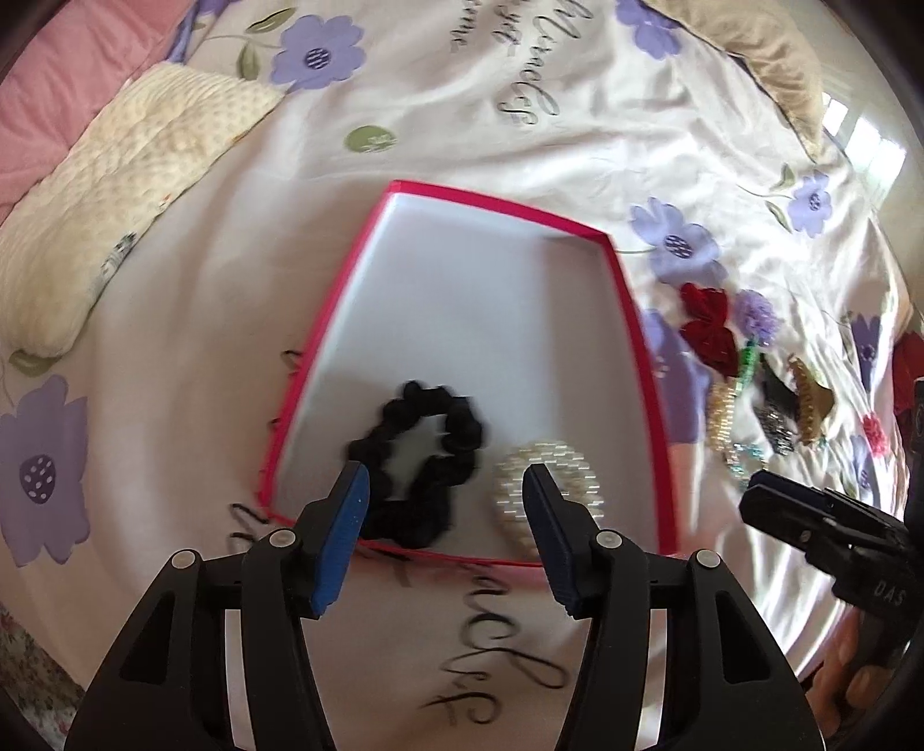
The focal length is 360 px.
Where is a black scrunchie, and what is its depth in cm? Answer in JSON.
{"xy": [425, 463], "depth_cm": 17.3}
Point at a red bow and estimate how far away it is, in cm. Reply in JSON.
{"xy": [708, 327], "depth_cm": 29.9}
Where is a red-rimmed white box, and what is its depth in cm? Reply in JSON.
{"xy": [627, 324], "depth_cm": 25.2}
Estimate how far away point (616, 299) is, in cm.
27.1
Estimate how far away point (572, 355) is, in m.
0.242
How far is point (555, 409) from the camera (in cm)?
21.6
